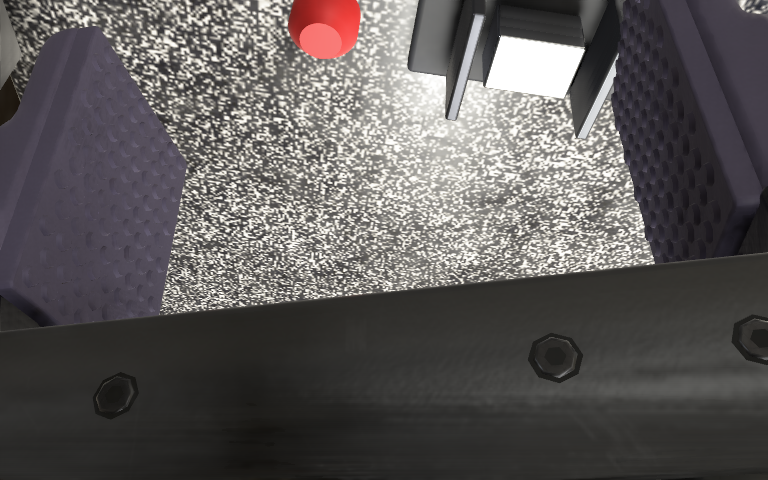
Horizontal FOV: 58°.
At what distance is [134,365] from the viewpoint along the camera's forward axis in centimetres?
7.1

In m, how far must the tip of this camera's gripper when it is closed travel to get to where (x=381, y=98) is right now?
0.65

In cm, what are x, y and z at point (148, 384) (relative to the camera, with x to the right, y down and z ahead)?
(-2.4, 1.4, 6.9)

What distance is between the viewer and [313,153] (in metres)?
0.84

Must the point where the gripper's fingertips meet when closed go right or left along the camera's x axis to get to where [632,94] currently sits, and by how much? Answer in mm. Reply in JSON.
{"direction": "right", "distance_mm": 45}

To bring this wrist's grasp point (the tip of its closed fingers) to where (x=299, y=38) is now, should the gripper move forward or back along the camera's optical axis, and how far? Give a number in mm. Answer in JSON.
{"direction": "forward", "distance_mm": 297}

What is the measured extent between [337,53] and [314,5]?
0.03 m

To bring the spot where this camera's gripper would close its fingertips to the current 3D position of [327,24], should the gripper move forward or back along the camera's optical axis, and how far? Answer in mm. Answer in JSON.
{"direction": "forward", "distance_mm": 288}

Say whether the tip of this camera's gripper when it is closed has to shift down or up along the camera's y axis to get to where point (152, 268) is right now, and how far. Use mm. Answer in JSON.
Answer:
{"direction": "down", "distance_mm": 37}

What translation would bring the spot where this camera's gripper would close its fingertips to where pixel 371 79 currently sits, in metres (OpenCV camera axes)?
(-0.011, -0.141, 0.615)

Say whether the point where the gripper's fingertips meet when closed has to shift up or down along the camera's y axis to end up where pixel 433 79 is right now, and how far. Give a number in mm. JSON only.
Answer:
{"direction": "up", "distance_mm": 139}

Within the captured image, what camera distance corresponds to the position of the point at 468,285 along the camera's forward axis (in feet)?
0.23

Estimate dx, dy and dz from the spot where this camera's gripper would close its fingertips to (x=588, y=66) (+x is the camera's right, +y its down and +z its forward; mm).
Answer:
(196, -133, 528)

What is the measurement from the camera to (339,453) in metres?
0.06

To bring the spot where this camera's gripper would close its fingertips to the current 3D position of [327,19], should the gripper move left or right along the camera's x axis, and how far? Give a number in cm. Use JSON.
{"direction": "left", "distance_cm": 3.2}

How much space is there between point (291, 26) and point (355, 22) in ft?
0.13

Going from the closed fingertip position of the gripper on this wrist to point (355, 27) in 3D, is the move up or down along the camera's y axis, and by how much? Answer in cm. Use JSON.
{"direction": "up", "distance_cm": 10.0}

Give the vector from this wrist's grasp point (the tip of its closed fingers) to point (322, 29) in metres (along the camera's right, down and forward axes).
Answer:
(-0.035, -0.096, 0.291)

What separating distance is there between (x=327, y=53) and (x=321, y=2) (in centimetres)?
3.1

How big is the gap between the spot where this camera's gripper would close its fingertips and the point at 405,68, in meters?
0.62
